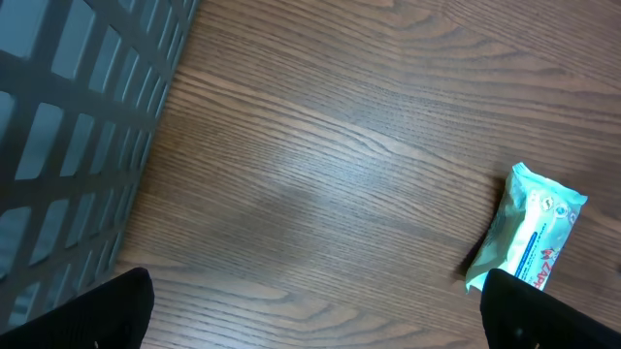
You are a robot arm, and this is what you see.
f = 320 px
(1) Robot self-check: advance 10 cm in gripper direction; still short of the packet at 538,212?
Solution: yes
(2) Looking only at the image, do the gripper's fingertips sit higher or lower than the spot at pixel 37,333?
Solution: higher
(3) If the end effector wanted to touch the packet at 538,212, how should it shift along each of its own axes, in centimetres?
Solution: 20 cm right / 8 cm down / 16 cm forward
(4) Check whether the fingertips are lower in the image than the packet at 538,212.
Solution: yes
